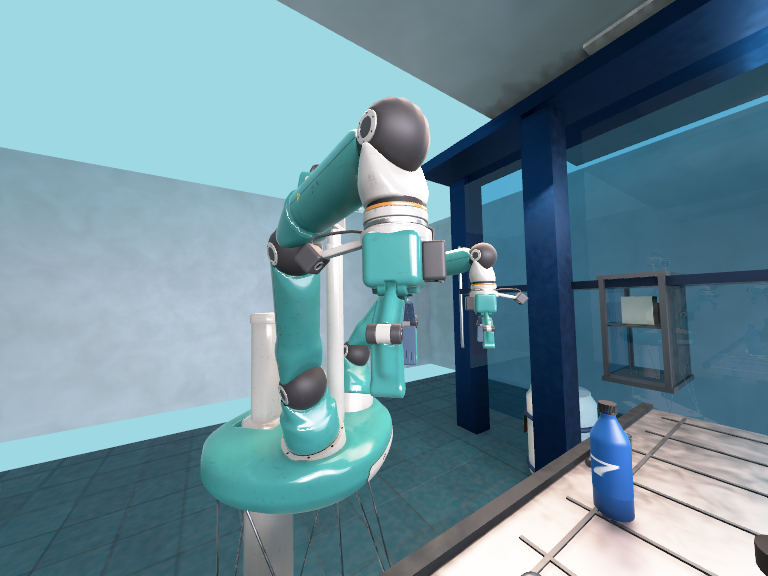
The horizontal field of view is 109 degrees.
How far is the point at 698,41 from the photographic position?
4.446ft

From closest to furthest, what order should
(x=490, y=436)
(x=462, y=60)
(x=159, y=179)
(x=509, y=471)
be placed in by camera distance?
(x=462, y=60)
(x=509, y=471)
(x=490, y=436)
(x=159, y=179)

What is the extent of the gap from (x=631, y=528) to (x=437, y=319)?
501.0cm

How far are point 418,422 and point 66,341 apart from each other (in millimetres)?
3835

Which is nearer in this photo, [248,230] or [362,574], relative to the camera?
[362,574]

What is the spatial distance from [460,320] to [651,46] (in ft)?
6.702

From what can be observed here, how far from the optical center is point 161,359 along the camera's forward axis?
3318 mm

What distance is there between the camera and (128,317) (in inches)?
125.06

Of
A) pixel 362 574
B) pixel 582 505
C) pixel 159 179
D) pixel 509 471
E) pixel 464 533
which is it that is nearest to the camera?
pixel 464 533

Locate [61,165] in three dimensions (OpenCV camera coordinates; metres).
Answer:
(-3.477, -1.321, 2.950)

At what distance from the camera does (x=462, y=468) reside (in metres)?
2.103

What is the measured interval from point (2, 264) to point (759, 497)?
5086 mm

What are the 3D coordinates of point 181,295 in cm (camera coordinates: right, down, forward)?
(-255.8, 9.5, 345.6)

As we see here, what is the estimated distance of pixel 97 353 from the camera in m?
3.024

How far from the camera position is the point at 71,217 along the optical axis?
297.0 centimetres

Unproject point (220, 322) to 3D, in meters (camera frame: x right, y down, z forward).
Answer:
(-2.193, 0.463, 3.670)

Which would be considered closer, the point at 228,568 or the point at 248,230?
the point at 228,568

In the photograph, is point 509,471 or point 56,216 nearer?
point 509,471

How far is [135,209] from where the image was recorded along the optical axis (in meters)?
3.260

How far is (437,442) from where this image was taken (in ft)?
8.189

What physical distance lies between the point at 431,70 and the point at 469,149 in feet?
2.312

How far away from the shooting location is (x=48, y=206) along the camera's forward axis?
2.883 meters

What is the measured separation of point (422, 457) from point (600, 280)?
1.854 m
